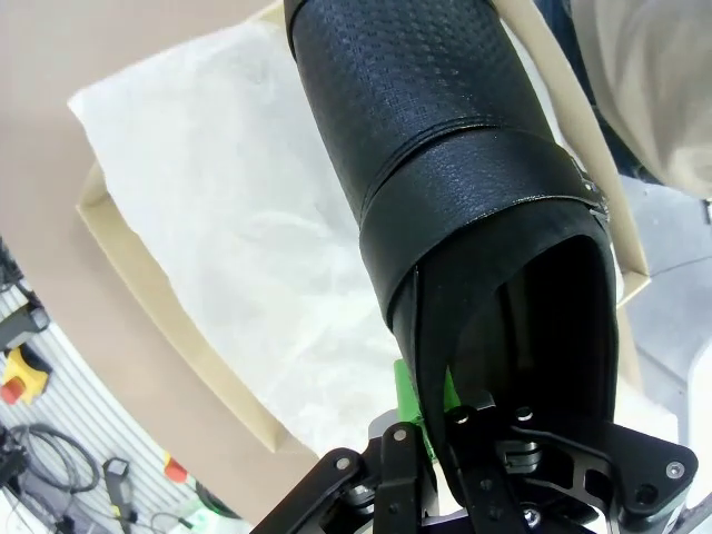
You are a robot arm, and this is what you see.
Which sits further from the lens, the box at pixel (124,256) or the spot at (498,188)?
The box at pixel (124,256).

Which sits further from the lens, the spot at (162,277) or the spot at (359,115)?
The spot at (162,277).

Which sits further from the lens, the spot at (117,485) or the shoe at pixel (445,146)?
The spot at (117,485).

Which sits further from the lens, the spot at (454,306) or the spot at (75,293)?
The spot at (75,293).

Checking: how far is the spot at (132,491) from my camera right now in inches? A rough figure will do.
25in.

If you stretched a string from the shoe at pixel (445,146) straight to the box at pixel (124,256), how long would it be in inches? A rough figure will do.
13in.

